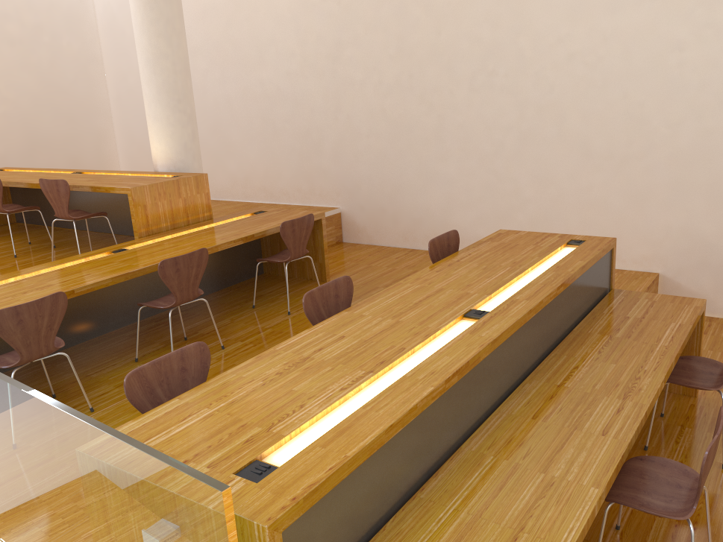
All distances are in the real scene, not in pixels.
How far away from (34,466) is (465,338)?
160cm

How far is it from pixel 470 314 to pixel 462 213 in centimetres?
339

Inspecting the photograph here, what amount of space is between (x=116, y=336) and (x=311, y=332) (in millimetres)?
2420

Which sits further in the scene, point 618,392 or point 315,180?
point 315,180

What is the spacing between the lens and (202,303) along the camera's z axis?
5.29m

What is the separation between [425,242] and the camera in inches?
256

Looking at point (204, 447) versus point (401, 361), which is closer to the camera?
point (204, 447)

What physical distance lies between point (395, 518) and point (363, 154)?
4993 millimetres

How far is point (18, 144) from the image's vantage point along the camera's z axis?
306 inches

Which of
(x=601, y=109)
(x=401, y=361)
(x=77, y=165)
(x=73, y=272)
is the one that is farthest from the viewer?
(x=77, y=165)

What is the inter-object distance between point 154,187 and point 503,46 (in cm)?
309

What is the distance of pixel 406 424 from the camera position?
2092 millimetres

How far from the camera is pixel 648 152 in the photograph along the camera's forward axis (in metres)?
5.16

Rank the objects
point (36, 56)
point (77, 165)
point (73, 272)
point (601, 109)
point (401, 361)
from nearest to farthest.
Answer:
1. point (401, 361)
2. point (73, 272)
3. point (601, 109)
4. point (36, 56)
5. point (77, 165)

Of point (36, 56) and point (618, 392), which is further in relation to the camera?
point (36, 56)

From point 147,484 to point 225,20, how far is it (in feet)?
21.4

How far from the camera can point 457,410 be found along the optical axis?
2.43m

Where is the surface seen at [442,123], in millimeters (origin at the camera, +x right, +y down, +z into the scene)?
(740, -1357, 6088)

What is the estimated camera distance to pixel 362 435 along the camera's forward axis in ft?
6.43

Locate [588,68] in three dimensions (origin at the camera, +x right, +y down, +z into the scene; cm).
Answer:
(179, -160, 525)

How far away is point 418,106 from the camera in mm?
6178

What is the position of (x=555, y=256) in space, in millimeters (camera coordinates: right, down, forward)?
(1121, -86, 3832)

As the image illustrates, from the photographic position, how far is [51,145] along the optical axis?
812 centimetres
